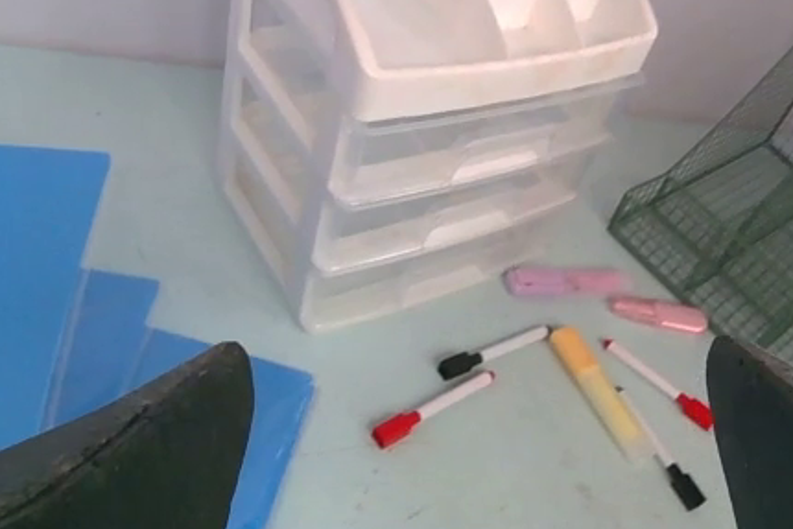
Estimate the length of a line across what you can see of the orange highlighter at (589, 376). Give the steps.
Real size ≈ 11.5 cm
Endpoints: (557, 328), (643, 457)
Size in pixels = √((643 − 557)² + (457 − 328)²) = 155 px
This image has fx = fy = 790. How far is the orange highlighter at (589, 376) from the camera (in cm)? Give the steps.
Distance = focal length × real size ÷ size in pixels = 790 × 11.5 ÷ 155 = 58.6 cm
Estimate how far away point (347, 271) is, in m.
0.529
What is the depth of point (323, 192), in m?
0.477
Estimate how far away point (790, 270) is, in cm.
78.3
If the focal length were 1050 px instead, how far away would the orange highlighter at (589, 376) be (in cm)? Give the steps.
Distance = focal length × real size ÷ size in pixels = 1050 × 11.5 ÷ 155 = 77.9 cm
